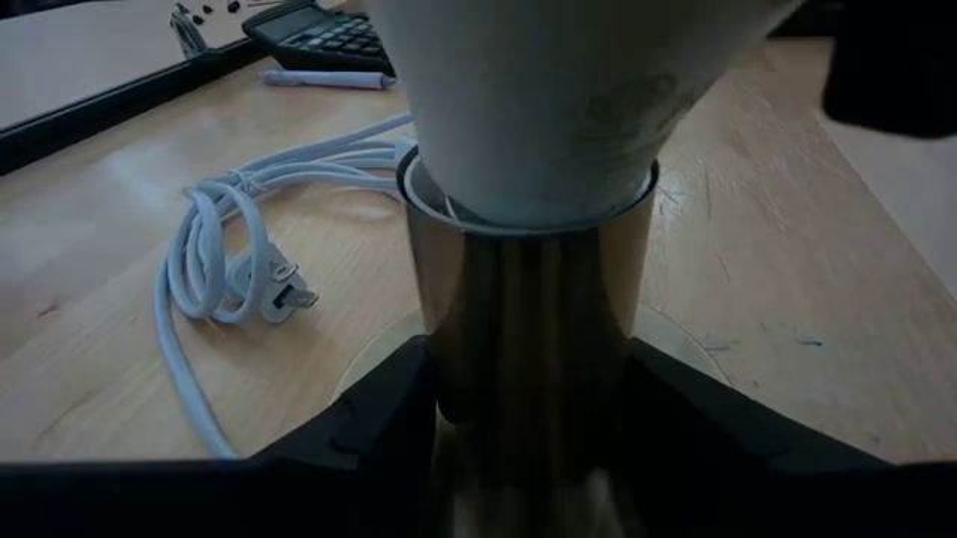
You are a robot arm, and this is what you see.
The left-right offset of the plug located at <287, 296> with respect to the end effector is 0.076 meters left.
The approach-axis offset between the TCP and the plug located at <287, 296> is 0.055 meters.
